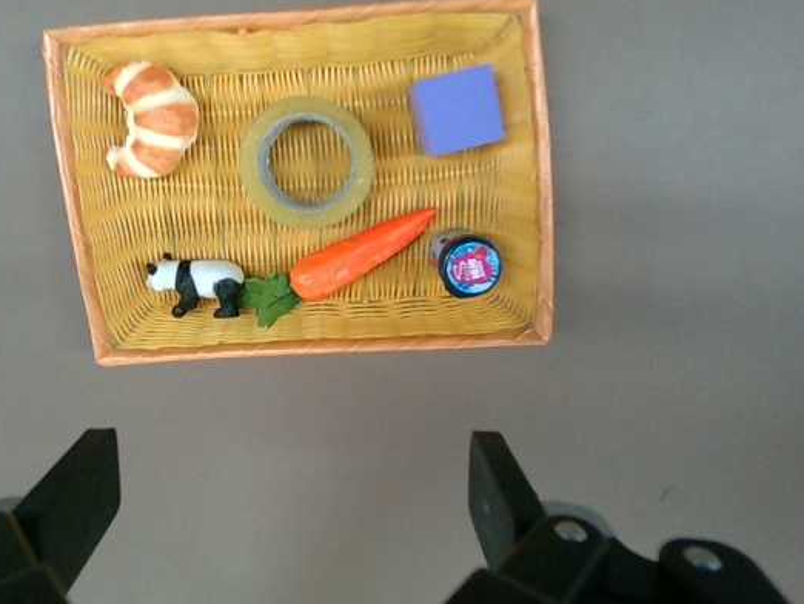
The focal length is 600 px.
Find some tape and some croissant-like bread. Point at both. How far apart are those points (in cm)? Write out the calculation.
Tape: at (304, 214), depth ≈ 50.3 cm
Croissant-like bread: at (164, 110), depth ≈ 49.3 cm
Difference in the image plane ≈ 14.4 cm
Depth difference = 50.3 - 49.3 = 1.0 cm
Distance = √(difference in the image plane² + depth difference²) = √(14.4² + 1.0²) = 14.4 cm
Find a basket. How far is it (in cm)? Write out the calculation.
Location: (351, 56)
Opposite edges: (65, 202), (549, 167)
Span in the image = √((549 - 65)² + (202 - 167)²) = 485 px
True span ≈ 39.6 cm
Distance = focal length × true span / span in the image = 600 × 39.6 / 485 = 49.0 cm
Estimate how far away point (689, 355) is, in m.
0.56
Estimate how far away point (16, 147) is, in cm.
55.2
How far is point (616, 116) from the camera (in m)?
0.53
